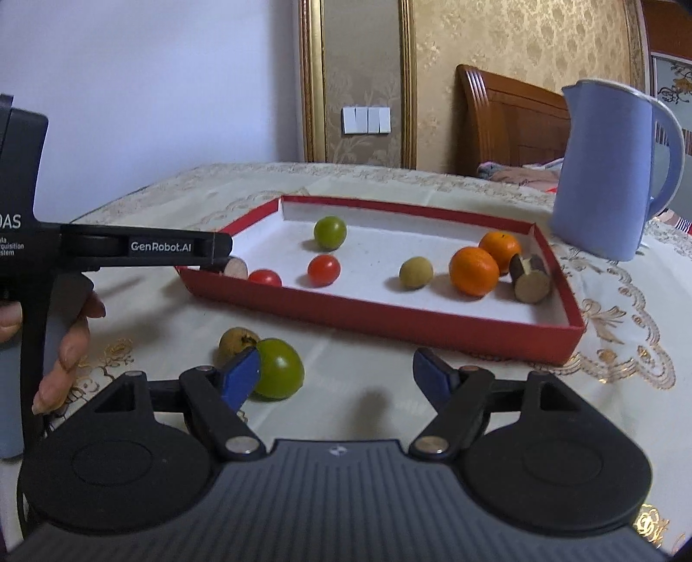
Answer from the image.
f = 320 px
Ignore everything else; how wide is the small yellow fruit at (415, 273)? 2.9 cm
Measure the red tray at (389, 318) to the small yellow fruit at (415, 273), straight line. 6.6 cm
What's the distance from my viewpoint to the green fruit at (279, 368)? 16.6 cm
